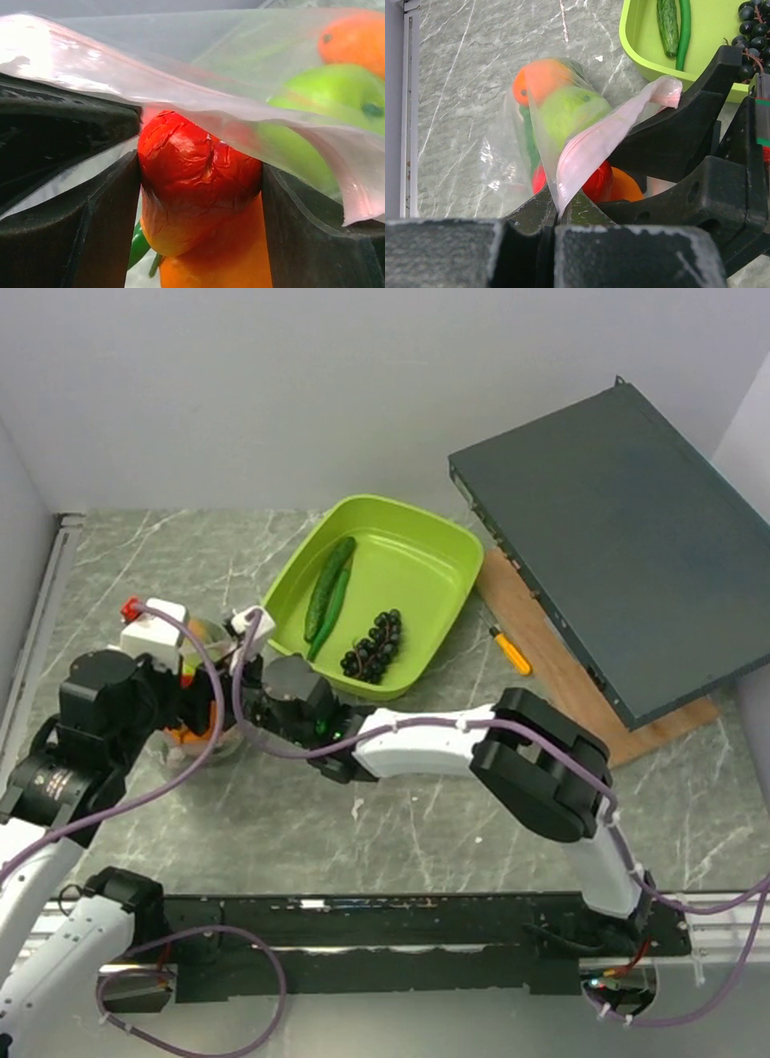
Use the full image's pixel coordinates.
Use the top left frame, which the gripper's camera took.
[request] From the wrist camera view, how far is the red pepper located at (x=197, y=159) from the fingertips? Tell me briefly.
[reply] The red pepper located at (x=197, y=159) is located 36 mm from the end effector's fingertips.
